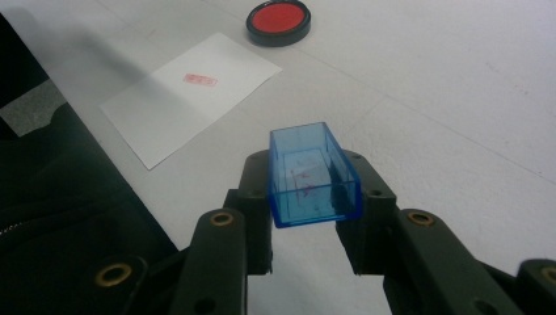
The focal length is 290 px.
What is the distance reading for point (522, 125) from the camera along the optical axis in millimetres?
210

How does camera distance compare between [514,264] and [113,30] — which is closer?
[514,264]

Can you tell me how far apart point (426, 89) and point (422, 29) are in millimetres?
86

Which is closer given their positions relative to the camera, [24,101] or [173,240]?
[173,240]

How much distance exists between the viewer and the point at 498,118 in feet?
0.71

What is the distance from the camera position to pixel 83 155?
0.26 metres

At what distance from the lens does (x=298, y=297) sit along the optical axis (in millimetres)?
164

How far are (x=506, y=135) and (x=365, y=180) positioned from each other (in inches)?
7.56

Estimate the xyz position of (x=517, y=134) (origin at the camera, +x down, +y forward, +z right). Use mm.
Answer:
(-16, 206, 175)

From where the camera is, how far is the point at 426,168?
0.655ft

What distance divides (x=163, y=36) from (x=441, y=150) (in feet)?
1.01

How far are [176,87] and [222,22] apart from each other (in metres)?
0.11

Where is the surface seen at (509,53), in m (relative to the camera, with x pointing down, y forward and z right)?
(-0.092, 0.252, 0.207)

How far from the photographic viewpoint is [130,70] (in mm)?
298

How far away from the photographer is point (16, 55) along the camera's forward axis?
100.4cm

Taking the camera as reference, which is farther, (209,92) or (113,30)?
(113,30)

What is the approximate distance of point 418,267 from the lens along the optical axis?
57mm
